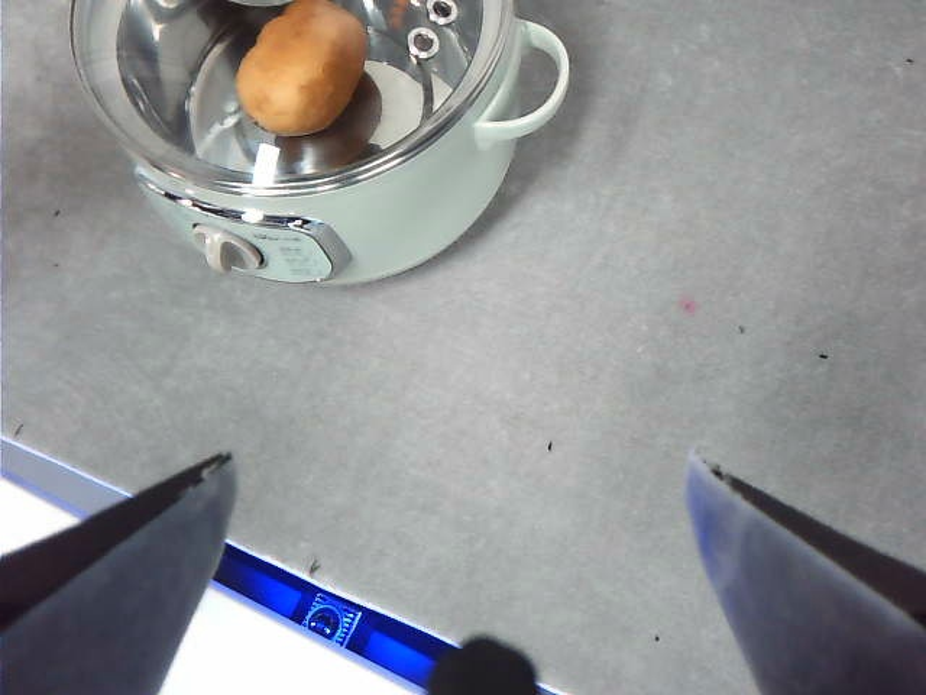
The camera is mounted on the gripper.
(1) How far left/right must the TCP travel to sit in line with the pot near (x=420, y=217)? Tell me briefly.
Solution: Roughly 1.2 inches to the left.
(2) sideways move needed to align with the lid near (x=145, y=89)? Tell me briefly.
Solution: Should be 7.2 inches to the left.
(3) Are my finger tips less than 30 inches off from the orange-brown potato near (x=300, y=65)? (yes/no)
Solution: yes
(4) Tell me the distance from the camera to the pot near (x=420, y=217). Tell me briefly.
Solution: About 15.0 inches.
